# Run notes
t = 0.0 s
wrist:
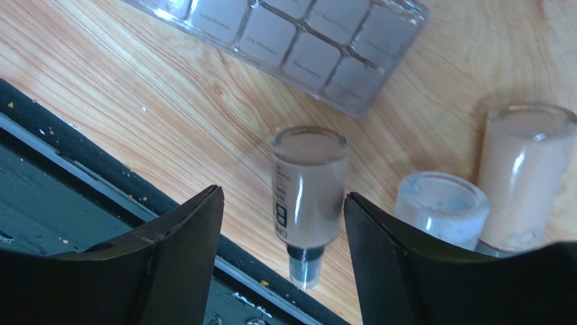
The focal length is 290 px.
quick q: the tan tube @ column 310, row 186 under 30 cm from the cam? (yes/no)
yes
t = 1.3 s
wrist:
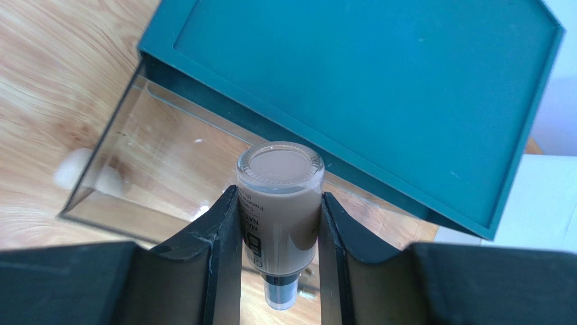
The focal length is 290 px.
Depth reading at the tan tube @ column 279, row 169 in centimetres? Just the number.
12
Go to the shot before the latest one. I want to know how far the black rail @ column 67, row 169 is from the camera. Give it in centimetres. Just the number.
18
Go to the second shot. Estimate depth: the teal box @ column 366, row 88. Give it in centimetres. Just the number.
20
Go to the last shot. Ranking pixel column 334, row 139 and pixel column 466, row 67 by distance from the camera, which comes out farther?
pixel column 466, row 67
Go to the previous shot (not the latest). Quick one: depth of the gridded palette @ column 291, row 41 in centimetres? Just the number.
12
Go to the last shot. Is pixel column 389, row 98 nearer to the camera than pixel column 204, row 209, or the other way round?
pixel column 389, row 98
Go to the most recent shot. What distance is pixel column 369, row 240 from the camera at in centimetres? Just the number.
8
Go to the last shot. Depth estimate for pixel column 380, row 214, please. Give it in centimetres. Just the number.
43
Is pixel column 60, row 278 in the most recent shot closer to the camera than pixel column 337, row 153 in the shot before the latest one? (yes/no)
yes
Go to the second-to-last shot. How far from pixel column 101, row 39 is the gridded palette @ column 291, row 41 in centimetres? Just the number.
9
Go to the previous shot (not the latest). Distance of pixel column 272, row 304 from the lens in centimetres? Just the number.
23
